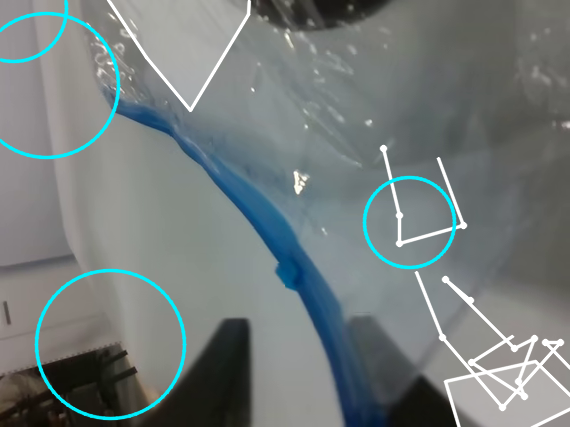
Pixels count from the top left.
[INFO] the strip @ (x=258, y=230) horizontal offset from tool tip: left by 0.4 inches
